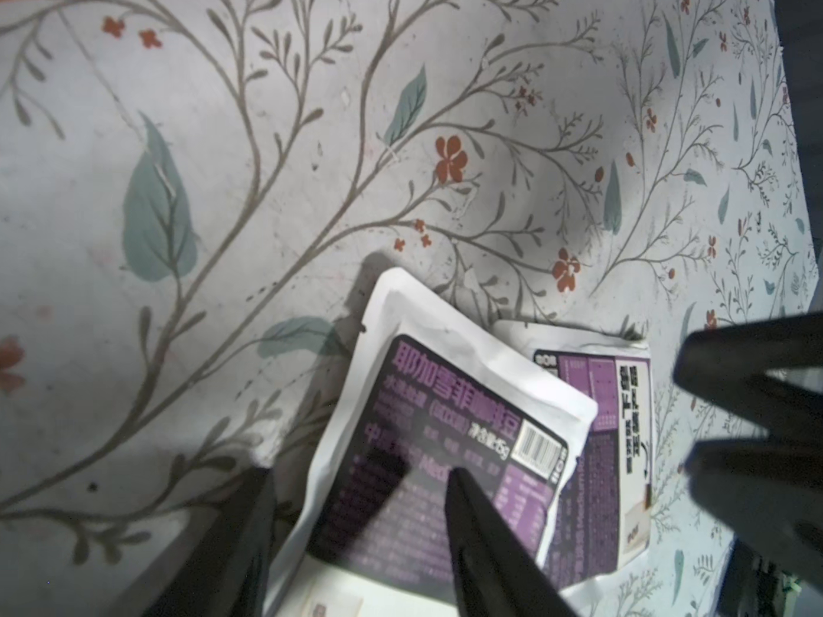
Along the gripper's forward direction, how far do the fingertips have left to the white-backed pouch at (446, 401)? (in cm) 2.6 centimetres
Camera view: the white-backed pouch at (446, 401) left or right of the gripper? Right
